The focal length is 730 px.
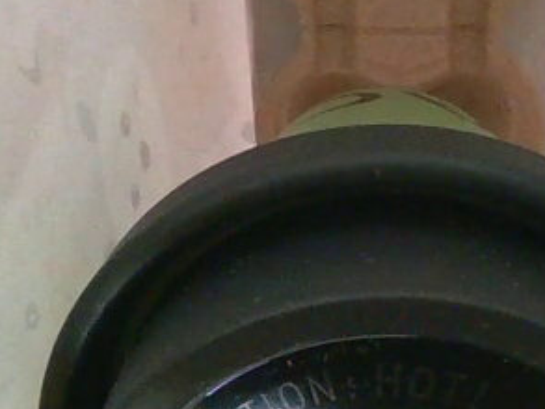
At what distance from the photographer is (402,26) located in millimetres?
262

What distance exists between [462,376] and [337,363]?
0.040 ft

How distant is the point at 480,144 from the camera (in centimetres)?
7.8

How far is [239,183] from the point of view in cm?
8.0

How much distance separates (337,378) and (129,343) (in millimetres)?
29

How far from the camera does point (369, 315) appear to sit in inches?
2.61

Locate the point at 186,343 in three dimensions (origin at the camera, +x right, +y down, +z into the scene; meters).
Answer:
(-0.008, 0.013, 0.072)

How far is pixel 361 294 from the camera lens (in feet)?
0.218

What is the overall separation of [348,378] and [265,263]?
0.047 ft

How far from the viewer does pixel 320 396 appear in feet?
0.236

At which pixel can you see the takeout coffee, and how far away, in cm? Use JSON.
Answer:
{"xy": [385, 383], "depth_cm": 7.1}

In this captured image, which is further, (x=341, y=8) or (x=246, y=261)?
(x=341, y=8)

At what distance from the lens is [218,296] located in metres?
0.076

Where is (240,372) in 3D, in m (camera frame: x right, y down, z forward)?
(-0.003, 0.016, 0.071)

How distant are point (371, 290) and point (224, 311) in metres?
0.015

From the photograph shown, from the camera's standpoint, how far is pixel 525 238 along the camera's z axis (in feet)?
0.250

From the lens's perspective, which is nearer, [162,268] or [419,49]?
[162,268]

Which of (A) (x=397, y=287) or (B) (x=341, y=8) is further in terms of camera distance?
(B) (x=341, y=8)
